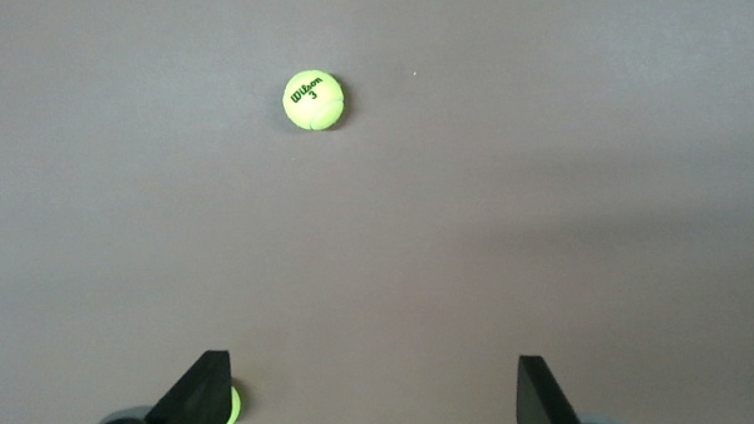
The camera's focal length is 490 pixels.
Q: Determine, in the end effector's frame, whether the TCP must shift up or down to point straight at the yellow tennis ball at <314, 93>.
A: It's up.
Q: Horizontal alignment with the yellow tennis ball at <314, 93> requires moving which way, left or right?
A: Should be left.
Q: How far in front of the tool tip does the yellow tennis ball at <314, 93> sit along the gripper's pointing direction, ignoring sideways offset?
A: Approximately 39.4 cm.
